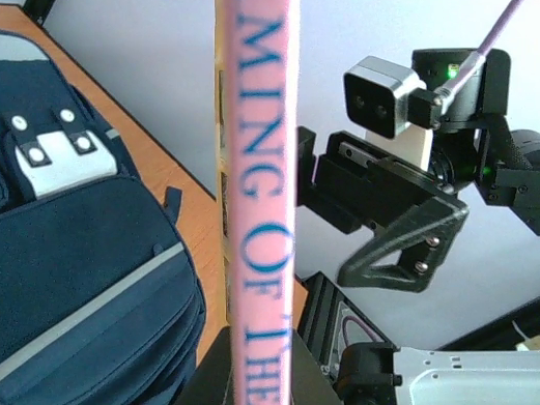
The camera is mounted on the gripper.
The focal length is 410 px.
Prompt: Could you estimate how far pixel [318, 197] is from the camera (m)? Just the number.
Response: 0.330

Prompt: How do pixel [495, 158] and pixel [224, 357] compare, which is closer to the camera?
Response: pixel [224, 357]

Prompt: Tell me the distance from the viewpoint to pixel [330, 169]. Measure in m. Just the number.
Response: 0.320

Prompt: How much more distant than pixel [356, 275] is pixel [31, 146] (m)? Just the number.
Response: 0.145

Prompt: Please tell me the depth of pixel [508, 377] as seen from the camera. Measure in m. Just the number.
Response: 0.412

